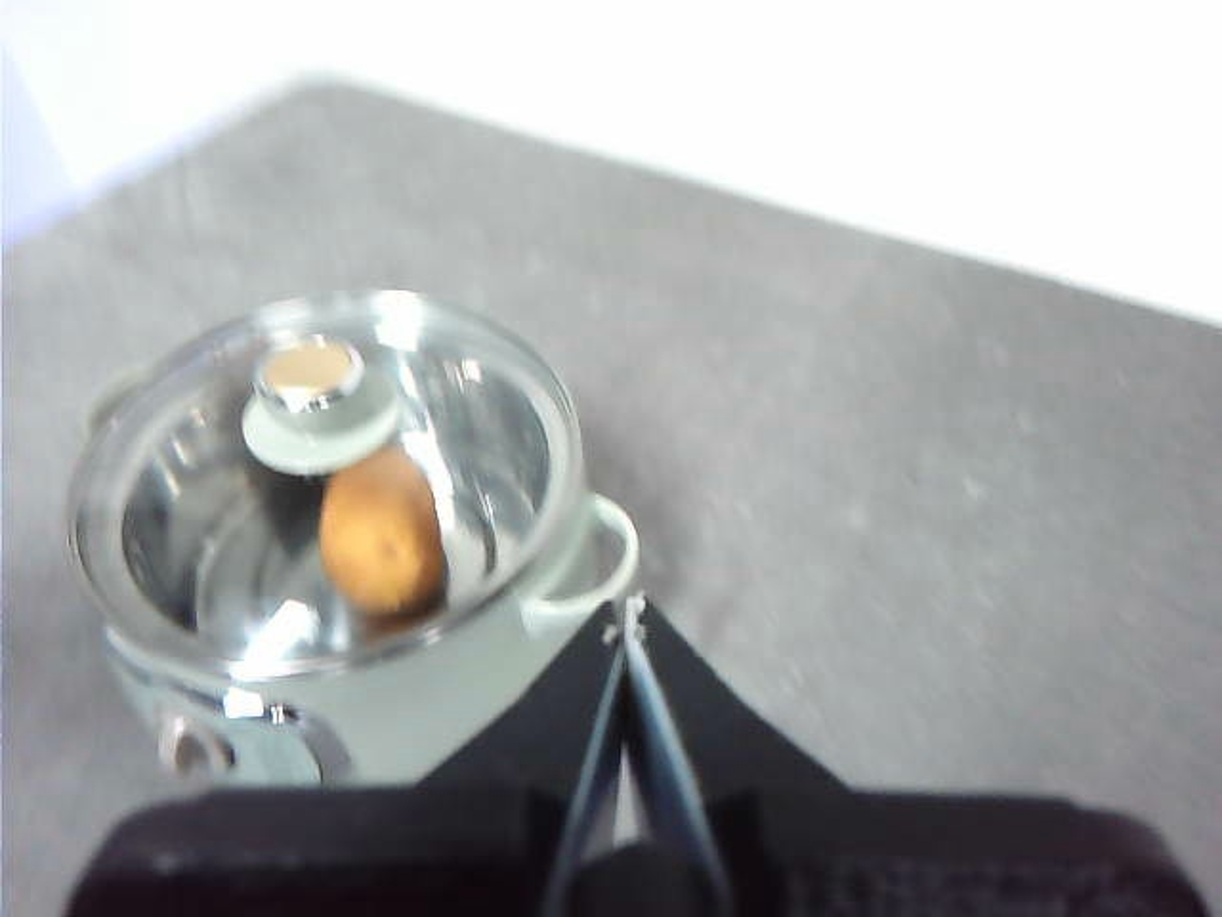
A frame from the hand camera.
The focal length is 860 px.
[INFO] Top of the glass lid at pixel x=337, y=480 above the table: 192 mm
